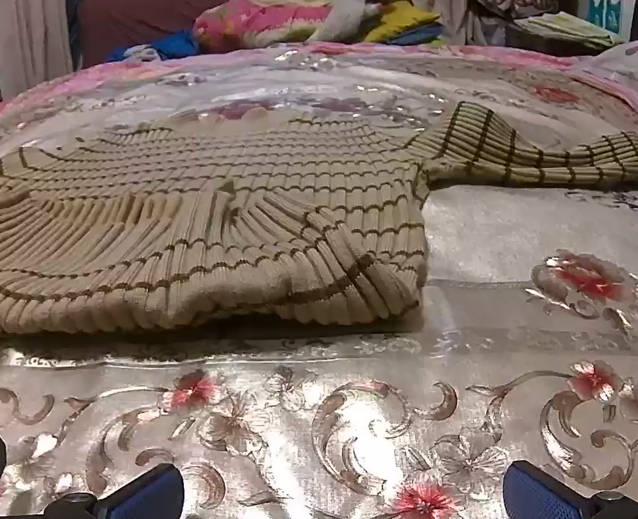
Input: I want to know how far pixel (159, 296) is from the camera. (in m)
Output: 0.216 meters.
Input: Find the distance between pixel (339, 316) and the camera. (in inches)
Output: 8.7 inches.
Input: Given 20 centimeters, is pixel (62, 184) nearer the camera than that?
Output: No.
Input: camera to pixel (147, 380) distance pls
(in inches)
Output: 8.2 inches.
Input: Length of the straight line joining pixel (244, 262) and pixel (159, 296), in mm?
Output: 43 millimeters.
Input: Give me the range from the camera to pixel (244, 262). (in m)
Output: 0.228 meters.
